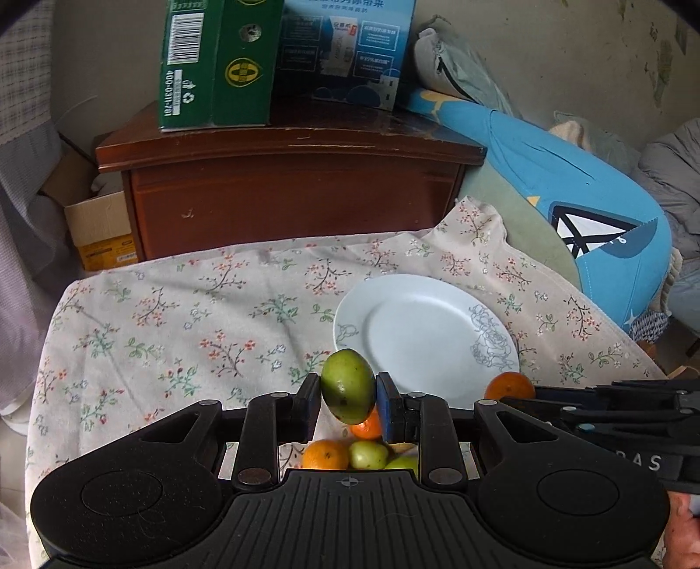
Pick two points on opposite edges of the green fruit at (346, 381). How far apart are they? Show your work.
Real span ≈ 3.5 cm
Edges: (335, 352), (362, 422)
Span in the image = √((362 − 335)² + (422 − 352)²) = 75 px
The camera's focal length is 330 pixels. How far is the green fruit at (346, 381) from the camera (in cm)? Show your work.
Distance from the camera = focal length × real span / span in the image = 330 × 3.5 / 75 = 15.4 cm
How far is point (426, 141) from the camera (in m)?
0.365
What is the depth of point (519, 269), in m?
0.378
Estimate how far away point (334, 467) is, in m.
0.205
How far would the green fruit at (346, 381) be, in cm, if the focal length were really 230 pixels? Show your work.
Distance from the camera = focal length × real span / span in the image = 230 × 3.5 / 75 = 10.7 cm
